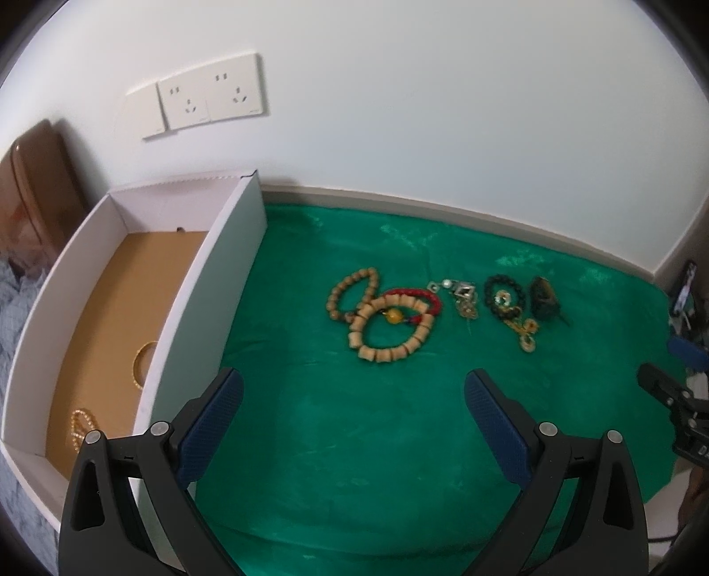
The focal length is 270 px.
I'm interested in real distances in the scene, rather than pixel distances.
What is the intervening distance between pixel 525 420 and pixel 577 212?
1.462ft

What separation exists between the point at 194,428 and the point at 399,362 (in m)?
0.24

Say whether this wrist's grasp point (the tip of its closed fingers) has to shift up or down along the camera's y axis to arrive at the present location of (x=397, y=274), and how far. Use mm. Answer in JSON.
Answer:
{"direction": "up", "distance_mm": 59}

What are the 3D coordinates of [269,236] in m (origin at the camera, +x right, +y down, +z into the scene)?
(-0.119, -0.082, 0.380)

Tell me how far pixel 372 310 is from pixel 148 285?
12.76 inches

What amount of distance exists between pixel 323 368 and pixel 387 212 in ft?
0.78

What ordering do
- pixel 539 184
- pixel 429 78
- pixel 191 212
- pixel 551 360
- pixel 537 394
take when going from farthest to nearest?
pixel 191 212, pixel 539 184, pixel 551 360, pixel 537 394, pixel 429 78

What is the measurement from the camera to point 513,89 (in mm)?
214

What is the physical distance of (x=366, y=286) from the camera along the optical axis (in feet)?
1.11

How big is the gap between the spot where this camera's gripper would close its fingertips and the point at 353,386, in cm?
15.2

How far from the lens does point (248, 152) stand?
1.102 ft

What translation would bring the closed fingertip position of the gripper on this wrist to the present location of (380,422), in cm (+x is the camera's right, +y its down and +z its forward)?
(3.0, 9.4, 11.8)

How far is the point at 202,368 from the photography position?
23.1cm

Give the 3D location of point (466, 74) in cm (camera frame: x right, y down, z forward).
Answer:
(13.1, -24.8, 21.7)

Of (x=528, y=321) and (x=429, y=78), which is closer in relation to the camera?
(x=429, y=78)

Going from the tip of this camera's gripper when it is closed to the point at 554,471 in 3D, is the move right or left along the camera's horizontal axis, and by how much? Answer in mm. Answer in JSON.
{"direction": "right", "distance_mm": 53}

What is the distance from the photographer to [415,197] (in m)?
0.38

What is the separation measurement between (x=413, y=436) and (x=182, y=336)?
23.3 centimetres

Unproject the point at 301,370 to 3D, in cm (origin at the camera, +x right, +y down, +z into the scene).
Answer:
(-5.2, 8.2, 27.6)

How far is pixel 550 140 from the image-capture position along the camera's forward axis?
0.25 metres

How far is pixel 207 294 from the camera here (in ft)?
0.78

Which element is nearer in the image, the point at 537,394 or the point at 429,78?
the point at 429,78

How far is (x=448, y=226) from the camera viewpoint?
381mm

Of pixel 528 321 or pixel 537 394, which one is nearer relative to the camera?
pixel 537 394

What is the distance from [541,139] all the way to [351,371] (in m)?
0.38

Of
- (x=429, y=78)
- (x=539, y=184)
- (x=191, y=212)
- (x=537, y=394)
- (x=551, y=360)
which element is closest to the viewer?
(x=429, y=78)

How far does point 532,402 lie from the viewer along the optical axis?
0.25 m
